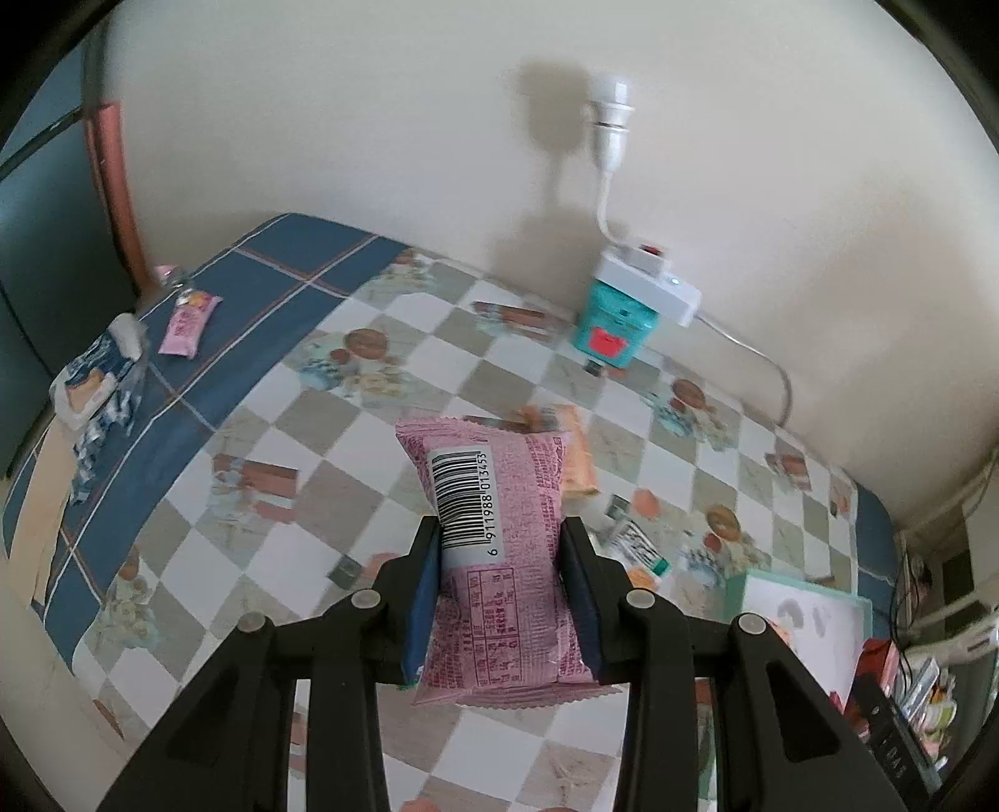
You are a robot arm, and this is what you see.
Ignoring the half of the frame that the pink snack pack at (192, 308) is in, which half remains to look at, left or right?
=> right
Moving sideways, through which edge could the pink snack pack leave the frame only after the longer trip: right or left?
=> right
